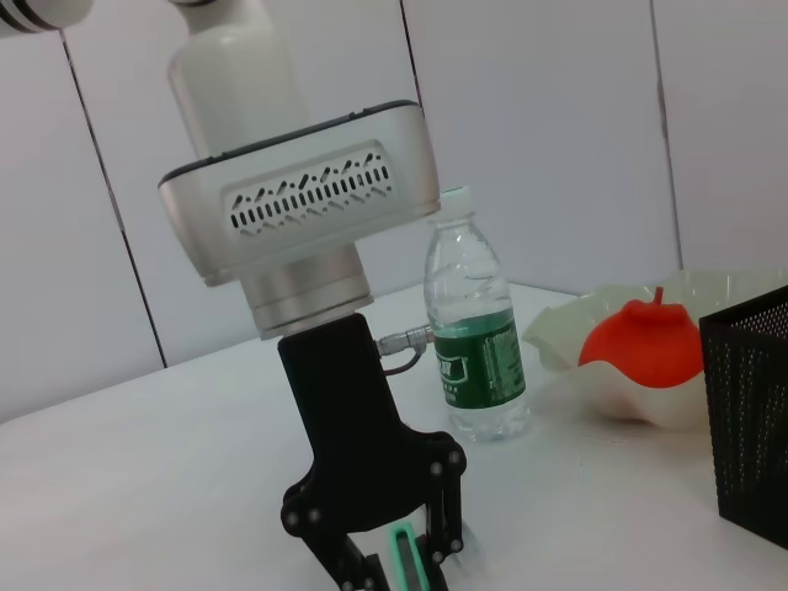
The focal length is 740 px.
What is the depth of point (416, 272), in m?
1.017
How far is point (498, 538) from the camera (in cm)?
41.3
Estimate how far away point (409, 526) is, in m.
0.433
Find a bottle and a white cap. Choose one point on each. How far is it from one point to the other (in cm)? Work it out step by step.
Bottle: at (466, 288), depth ≈ 49.6 cm
White cap: at (456, 200), depth ≈ 49.1 cm
Gap across the image ≈ 5.9 cm
Depth gap = 49.6 - 49.1 = 0.5 cm
Total distance = sqrt(gap across the image^2 + depth gap^2) = sqrt(5.9^2 + 0.5^2) = 5.9 cm
